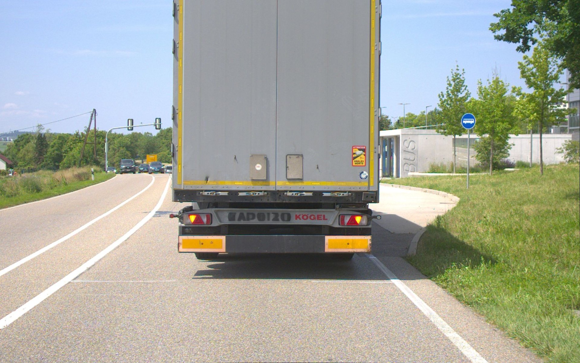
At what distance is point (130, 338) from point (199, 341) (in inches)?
23.0

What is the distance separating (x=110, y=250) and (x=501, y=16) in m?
12.3

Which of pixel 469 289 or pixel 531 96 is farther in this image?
pixel 531 96

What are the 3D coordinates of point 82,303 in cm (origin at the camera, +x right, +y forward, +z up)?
(-209, 1052, -127)

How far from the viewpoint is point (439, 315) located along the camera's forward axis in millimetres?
10139

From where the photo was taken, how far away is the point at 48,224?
24.0m

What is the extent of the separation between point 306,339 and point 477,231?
10565mm

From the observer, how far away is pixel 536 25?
24203 millimetres

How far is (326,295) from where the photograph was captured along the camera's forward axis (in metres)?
11.5

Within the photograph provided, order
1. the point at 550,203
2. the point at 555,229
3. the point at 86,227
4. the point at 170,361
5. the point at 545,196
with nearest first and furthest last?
the point at 170,361 < the point at 555,229 < the point at 86,227 < the point at 550,203 < the point at 545,196

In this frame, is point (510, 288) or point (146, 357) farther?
point (510, 288)

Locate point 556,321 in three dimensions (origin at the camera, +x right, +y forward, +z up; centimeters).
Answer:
(241, 930, -128)

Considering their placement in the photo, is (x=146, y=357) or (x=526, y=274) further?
(x=526, y=274)

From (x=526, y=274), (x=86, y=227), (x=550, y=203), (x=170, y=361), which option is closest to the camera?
(x=170, y=361)

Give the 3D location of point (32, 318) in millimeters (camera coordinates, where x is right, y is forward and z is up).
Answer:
(-2390, 9665, -1298)

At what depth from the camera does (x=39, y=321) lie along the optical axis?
9.41 metres

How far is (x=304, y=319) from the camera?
31.8 feet

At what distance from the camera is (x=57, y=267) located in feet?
46.6

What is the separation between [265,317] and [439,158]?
55.3 m

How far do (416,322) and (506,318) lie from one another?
2.86ft

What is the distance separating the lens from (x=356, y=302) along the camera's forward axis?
11.9 m

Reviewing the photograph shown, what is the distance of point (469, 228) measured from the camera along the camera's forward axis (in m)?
19.5

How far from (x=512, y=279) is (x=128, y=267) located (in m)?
5.20
